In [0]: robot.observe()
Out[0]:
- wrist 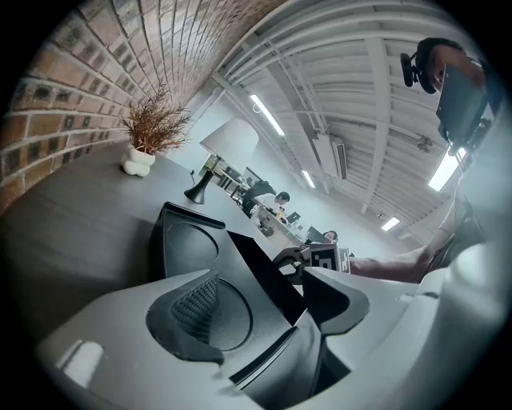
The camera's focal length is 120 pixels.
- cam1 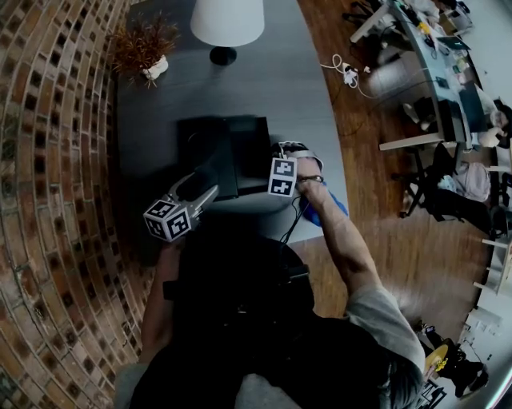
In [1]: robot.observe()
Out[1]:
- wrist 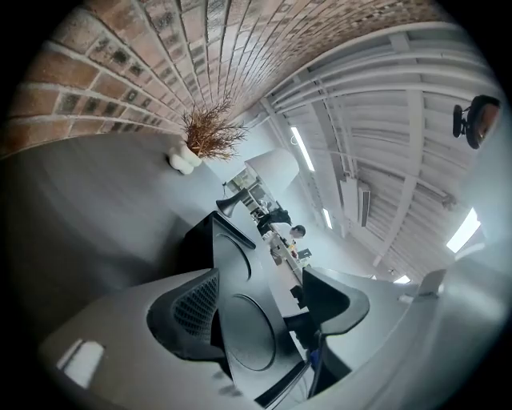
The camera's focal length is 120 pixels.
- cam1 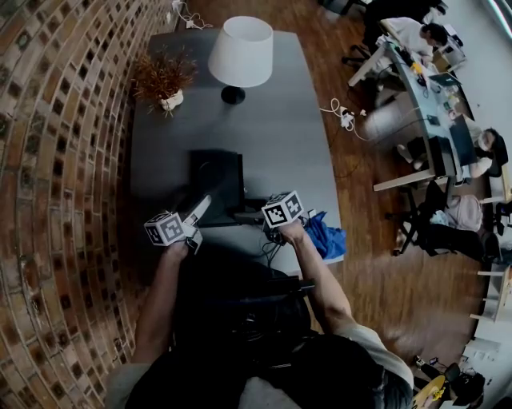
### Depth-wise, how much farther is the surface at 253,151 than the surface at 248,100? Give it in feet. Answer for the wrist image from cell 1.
~5.5 ft

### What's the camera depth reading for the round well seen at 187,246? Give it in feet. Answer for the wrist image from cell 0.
~0.5 ft

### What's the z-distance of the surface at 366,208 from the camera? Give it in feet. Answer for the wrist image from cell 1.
~7.3 ft

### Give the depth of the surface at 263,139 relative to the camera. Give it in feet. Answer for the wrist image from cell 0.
~11.9 ft

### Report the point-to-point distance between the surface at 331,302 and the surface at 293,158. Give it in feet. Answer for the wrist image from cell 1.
~1.6 ft

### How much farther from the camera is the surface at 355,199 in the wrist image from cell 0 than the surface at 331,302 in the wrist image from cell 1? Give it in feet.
11.5 ft

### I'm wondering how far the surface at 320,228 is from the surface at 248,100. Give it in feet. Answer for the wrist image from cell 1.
~14.9 ft

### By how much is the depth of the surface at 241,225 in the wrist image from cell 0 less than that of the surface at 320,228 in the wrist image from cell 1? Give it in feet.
12.3 ft

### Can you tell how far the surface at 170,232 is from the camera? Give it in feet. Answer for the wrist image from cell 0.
~0.5 ft

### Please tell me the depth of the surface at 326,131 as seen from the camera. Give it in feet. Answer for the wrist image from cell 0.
~6.7 ft

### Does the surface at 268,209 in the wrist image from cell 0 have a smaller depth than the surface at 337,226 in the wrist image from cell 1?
Yes

